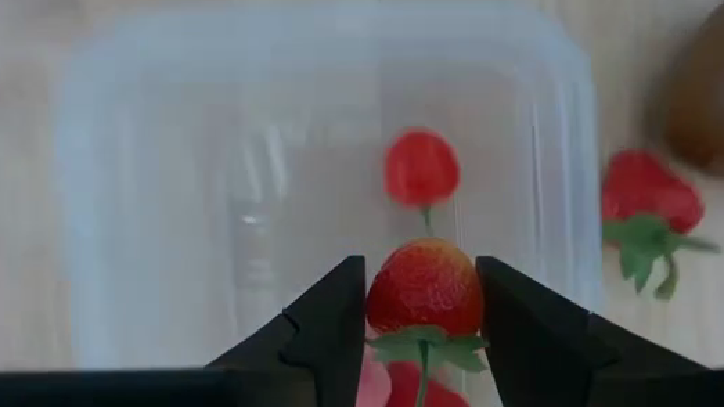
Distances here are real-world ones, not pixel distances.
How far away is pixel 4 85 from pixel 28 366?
93 millimetres

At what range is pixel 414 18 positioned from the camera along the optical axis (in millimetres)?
150

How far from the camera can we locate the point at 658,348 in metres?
0.061

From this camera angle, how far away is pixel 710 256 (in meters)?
0.163

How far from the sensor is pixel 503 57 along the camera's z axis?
0.153 meters

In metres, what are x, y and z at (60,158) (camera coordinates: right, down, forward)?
(-0.098, -0.015, 0.149)

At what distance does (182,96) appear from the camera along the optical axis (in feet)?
0.489

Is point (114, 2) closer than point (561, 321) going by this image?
No

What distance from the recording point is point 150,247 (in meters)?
0.153

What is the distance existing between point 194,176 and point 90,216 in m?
0.036

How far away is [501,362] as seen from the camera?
0.088m

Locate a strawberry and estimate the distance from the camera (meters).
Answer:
[421,285], 0.094 meters

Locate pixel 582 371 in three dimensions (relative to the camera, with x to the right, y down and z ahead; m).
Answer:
(0.030, 0.023, 0.059)

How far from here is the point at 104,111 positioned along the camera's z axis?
0.148 metres

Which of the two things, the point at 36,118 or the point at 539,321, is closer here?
the point at 539,321

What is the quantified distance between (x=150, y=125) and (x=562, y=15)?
0.476 feet

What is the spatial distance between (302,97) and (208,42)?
0.035 m
